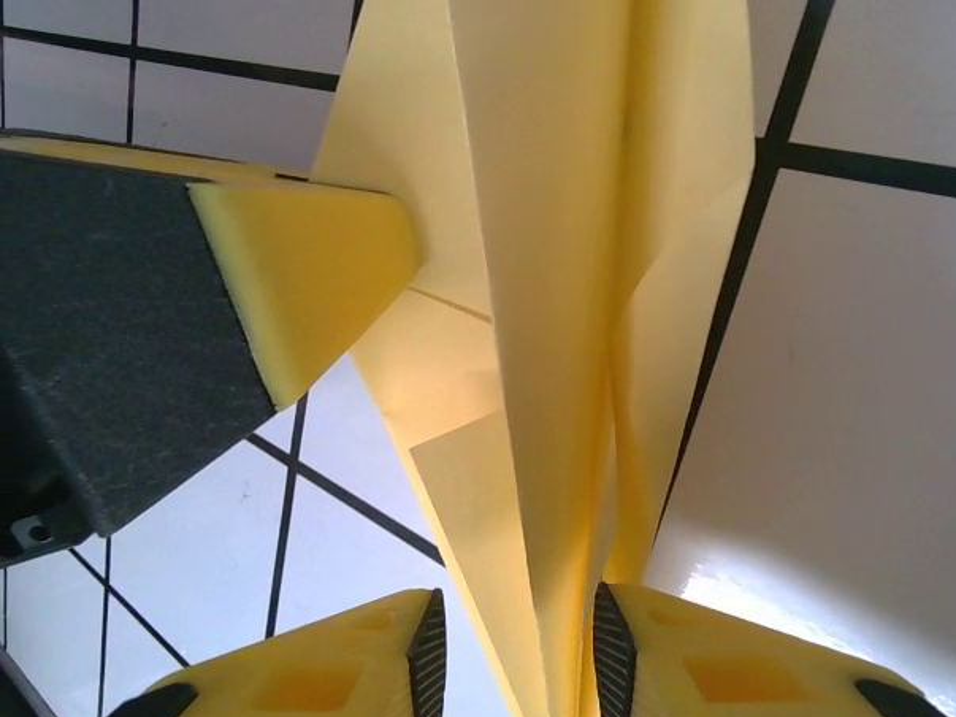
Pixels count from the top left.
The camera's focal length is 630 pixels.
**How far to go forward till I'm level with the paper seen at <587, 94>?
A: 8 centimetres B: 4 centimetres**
B: 4 centimetres

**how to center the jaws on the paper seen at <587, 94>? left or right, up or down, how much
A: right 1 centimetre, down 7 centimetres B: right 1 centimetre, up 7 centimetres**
B: right 1 centimetre, up 7 centimetres

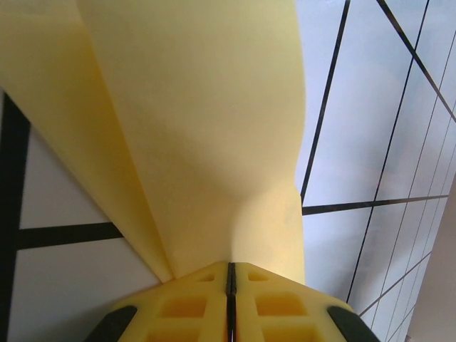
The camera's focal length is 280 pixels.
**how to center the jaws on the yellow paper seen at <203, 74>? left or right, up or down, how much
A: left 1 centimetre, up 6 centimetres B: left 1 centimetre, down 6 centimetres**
A: left 1 centimetre, up 6 centimetres

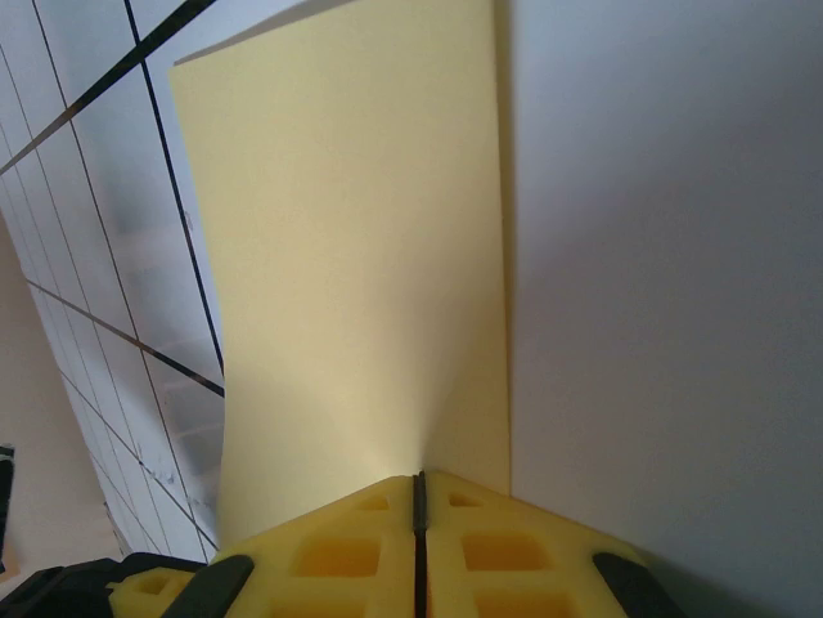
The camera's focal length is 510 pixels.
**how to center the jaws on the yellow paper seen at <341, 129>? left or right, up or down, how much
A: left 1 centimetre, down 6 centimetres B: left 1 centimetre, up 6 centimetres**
B: left 1 centimetre, up 6 centimetres

